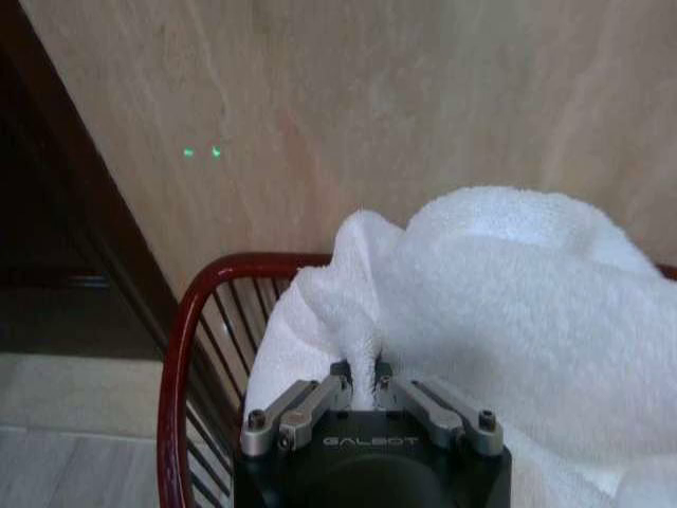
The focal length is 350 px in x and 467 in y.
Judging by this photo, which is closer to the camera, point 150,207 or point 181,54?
point 181,54

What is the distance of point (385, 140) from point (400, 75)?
0.034m

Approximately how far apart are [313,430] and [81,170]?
0.239 meters

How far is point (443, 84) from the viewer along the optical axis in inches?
7.91

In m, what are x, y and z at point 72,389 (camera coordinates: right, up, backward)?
(-0.541, -0.197, -0.681)

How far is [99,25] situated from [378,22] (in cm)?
16.1

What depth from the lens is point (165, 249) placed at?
0.307 m

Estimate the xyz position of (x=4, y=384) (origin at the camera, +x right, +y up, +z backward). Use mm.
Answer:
(-689, -193, -696)

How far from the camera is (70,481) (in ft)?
1.988

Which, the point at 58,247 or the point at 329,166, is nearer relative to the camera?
the point at 329,166

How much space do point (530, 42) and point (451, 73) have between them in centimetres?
4.2

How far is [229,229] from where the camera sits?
11.28 inches

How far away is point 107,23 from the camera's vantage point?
0.198m

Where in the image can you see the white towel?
(496,285)

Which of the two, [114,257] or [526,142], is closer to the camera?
[526,142]

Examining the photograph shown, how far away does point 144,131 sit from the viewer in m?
0.238

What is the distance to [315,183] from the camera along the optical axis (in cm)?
25.1

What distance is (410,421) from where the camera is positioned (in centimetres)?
14.2
